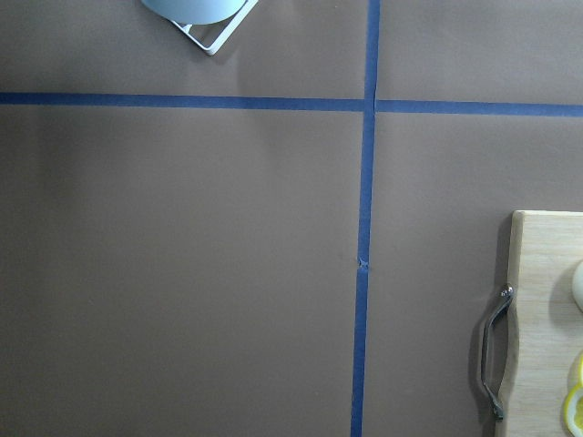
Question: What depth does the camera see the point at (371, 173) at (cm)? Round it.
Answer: 35

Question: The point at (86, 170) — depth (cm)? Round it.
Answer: 36

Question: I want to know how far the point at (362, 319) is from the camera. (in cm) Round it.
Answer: 36

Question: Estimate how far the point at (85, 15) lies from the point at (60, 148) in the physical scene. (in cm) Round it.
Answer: 11

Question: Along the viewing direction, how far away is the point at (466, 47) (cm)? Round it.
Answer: 34

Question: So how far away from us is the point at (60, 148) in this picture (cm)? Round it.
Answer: 35

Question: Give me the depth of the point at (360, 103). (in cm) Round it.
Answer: 35

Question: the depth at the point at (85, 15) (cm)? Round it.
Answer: 35

